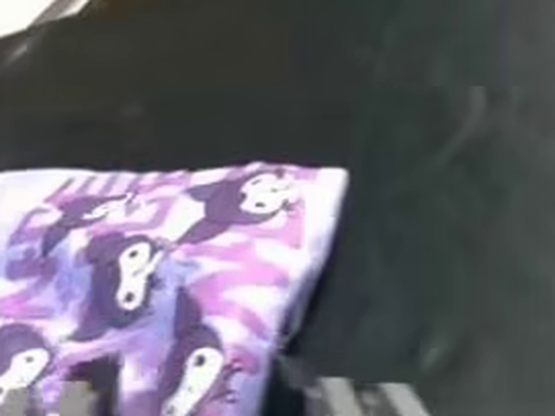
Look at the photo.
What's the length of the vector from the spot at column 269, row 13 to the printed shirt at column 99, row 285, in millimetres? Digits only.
287
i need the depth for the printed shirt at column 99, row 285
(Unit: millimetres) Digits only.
262
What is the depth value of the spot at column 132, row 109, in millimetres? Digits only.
458
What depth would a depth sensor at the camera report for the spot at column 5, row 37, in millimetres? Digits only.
718
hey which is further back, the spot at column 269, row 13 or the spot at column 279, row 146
spot at column 269, row 13
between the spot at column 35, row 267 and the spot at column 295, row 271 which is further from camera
spot at column 35, row 267
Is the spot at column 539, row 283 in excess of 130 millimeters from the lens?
Yes.
